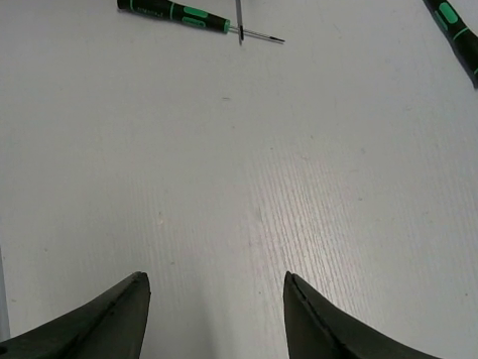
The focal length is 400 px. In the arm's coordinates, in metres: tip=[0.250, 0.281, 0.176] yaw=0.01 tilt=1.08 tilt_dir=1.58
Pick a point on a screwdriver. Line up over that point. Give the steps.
Screwdriver: at (172, 11)
Going straight down, the gripper lands at: (221, 300)
Gap right in the image ~ -0.045 m
Gap up in the image ~ 0.242 m
Image right, in the arm's axes = (cos(yaw), sin(yaw)) = (cos(0.01), sin(0.01)) = (1.000, 0.010)
Image up, in the arm's axes = (-sin(yaw), cos(yaw)) = (-0.010, 1.000)
Move = gap right * image right + gap up * image up = -0.045 * (1.000, 0.010) + 0.242 * (-0.010, 1.000) = (-0.047, 0.242) m
New position = tip + move = (0.250, 0.281) + (-0.047, 0.242) = (0.203, 0.523) m
Distance to move = sqrt((-0.047)**2 + 0.242**2) = 0.247 m
Lined up before moving (within 0.02 m)? 0.247 >= 0.02, so no
